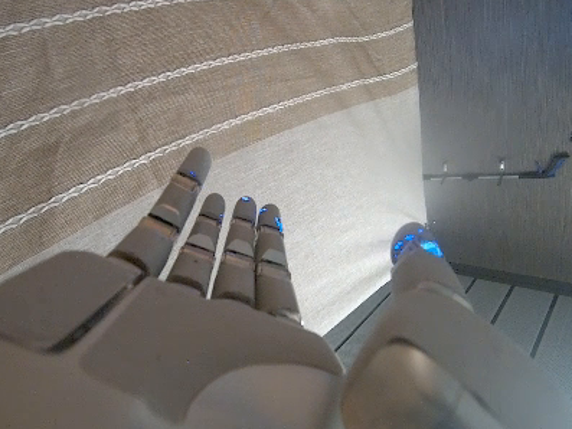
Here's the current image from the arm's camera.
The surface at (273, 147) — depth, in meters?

0.681

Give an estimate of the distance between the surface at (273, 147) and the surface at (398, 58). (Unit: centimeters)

48.1

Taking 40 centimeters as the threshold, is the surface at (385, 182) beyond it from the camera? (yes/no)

yes

